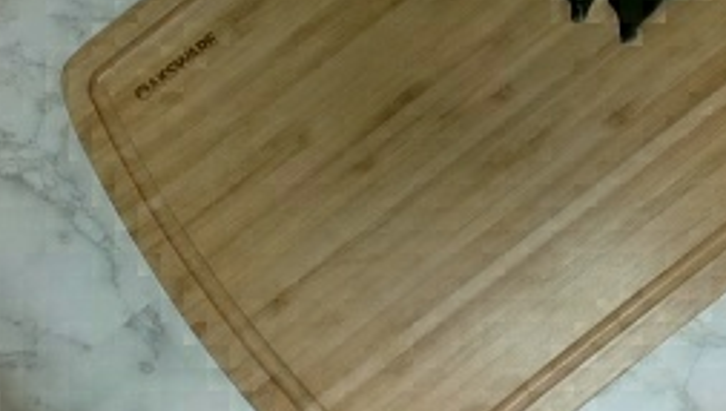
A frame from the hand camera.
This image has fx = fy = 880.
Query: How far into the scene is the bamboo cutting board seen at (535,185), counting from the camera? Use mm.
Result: 431 mm
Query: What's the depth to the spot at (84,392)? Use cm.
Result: 47.0 cm
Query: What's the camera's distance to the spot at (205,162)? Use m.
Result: 0.456 m
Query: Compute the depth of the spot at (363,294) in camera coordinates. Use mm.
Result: 439 mm
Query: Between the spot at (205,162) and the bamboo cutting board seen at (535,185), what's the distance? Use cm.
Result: 16.6 cm
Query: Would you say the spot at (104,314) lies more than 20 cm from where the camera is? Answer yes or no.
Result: Yes
